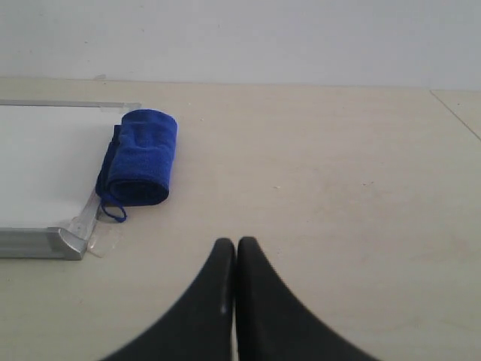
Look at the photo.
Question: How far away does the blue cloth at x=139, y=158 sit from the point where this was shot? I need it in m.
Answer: I'd say 0.402 meters.

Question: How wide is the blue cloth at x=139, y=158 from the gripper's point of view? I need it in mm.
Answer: Around 81 millimeters, I'd say.

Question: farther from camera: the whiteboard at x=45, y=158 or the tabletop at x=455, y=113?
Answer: the tabletop

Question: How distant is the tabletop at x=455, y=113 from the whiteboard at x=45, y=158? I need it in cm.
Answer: approx 61.2 centimeters

